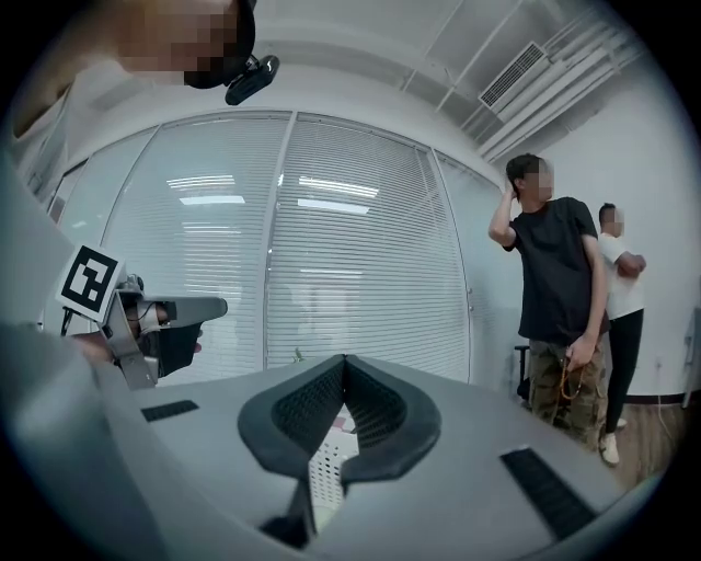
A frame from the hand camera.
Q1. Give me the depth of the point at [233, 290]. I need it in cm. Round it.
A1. 58 centimetres

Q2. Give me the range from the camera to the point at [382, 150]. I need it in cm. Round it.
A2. 94 centimetres

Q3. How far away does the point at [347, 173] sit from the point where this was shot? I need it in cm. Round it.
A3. 82 centimetres

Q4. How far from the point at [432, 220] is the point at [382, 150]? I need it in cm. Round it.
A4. 58 centimetres

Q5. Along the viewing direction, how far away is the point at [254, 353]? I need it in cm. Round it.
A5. 55 centimetres

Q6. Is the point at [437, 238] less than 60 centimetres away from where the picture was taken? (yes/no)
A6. no

